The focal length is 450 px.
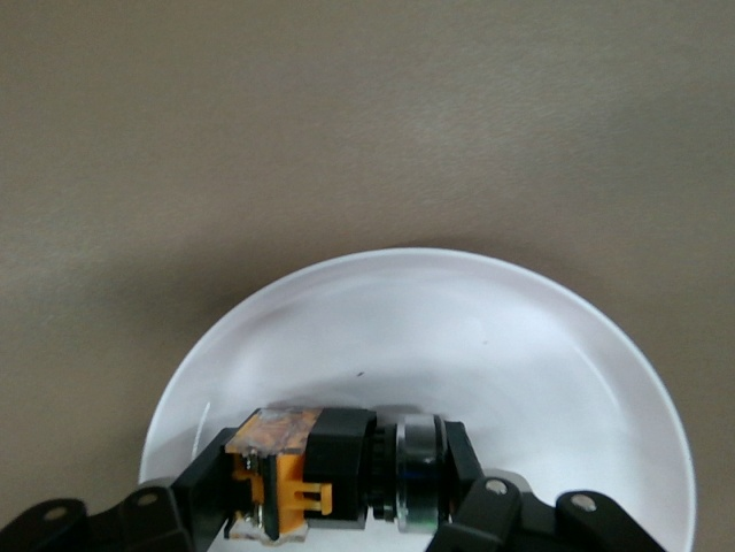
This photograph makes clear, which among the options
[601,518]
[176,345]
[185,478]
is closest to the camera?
[601,518]

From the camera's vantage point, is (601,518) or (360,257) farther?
(360,257)

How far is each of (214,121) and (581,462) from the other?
0.568 feet

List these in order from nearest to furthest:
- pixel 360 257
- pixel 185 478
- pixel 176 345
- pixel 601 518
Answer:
1. pixel 601 518
2. pixel 185 478
3. pixel 360 257
4. pixel 176 345

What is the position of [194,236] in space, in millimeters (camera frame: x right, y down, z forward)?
(-61, -14, 154)

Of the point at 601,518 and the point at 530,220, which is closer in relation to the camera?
the point at 601,518

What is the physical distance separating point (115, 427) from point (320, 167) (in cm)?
12.3

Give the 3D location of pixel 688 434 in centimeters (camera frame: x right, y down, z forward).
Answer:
(11.6, 5.7, 16.0)

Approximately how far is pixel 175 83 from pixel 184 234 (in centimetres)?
5.0

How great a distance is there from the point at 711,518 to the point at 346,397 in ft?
0.471

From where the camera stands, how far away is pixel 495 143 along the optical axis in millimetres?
146

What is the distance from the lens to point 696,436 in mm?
160

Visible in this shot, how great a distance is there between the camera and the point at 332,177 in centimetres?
14.9

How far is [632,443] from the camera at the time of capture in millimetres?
150

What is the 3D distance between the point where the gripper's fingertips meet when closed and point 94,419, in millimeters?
93

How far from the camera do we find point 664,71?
0.141 meters

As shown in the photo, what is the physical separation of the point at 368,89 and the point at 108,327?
0.406ft

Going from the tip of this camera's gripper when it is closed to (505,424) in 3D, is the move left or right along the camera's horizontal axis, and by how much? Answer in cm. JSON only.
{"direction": "right", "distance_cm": 5.9}

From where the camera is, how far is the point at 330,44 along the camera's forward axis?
0.469 feet

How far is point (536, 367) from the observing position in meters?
0.150

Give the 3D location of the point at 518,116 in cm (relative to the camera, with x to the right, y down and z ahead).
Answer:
(4.9, -5.3, 14.5)

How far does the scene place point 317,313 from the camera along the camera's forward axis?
0.492ft

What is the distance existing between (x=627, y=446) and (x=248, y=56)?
0.182 metres

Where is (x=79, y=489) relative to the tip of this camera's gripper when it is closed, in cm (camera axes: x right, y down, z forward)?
(-10.1, 2.2, 0.6)

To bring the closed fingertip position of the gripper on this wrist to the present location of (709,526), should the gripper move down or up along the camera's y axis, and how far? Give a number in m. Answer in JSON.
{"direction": "down", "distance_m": 0.033}

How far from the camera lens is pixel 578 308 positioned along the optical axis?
13.8 centimetres

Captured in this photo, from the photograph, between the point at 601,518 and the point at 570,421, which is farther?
the point at 570,421
